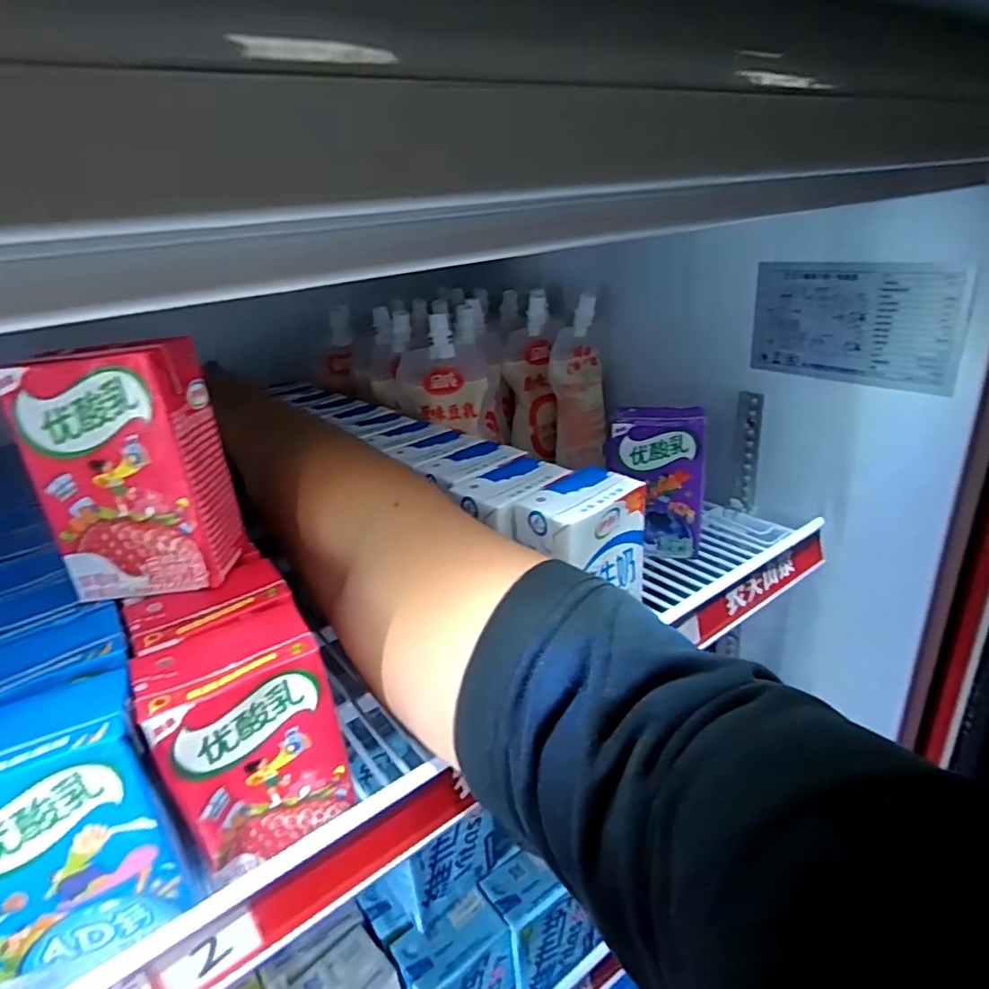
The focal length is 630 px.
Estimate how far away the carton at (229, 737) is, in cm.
26.5
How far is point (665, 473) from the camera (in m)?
0.452
